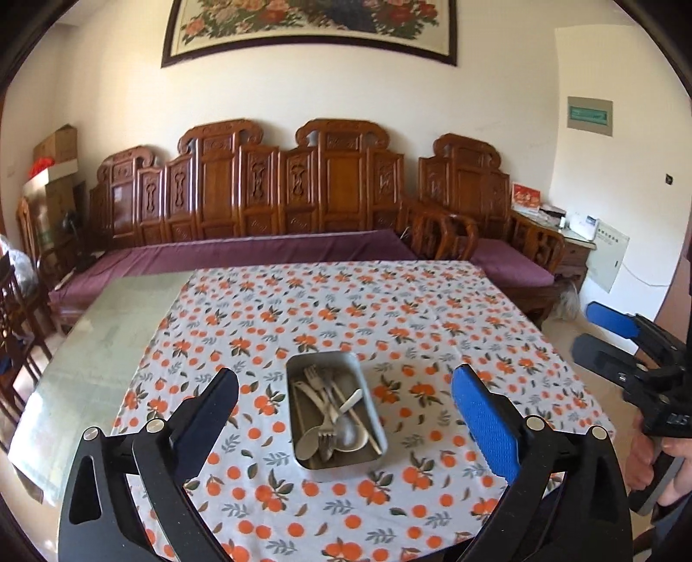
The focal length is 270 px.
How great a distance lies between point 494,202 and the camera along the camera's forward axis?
59.79 inches

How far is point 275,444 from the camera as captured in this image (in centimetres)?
34.9

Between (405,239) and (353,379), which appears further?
(405,239)

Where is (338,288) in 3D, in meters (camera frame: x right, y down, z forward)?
(-0.019, -0.014, 0.736)

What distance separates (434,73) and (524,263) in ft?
4.173

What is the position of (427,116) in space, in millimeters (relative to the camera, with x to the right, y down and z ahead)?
(498, -1079, 1305)

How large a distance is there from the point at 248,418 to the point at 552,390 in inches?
24.11

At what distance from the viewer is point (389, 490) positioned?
0.294 m

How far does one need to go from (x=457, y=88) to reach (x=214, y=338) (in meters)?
1.851

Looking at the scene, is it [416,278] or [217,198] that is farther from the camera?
[217,198]

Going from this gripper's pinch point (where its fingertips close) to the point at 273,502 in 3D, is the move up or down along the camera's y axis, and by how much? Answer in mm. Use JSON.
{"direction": "down", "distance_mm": 245}

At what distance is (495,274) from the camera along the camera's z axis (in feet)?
3.537

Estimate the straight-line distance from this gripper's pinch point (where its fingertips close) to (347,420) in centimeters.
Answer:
29.4

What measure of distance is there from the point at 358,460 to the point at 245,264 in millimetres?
957

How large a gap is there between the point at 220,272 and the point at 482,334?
30.78 inches

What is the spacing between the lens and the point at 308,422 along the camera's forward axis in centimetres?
38.6

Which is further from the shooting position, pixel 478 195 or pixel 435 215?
pixel 478 195

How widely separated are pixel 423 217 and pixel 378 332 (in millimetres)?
784

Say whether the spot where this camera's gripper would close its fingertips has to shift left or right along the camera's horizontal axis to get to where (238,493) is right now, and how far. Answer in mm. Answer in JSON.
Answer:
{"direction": "left", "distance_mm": 149}

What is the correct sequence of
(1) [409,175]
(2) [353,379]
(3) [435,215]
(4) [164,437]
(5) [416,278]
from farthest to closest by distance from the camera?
(1) [409,175] > (3) [435,215] > (5) [416,278] > (2) [353,379] > (4) [164,437]

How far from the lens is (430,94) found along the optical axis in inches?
48.34

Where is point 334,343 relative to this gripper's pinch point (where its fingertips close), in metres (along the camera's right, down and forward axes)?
(-0.024, 0.069, 0.420)

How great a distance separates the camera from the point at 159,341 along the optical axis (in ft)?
1.657

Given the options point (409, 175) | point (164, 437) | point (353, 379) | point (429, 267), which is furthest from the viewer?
point (409, 175)

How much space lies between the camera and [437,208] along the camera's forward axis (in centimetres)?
126.2

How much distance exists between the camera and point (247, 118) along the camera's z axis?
1192 mm

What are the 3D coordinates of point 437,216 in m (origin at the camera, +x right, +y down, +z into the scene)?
(0.378, -0.319, 1.015)
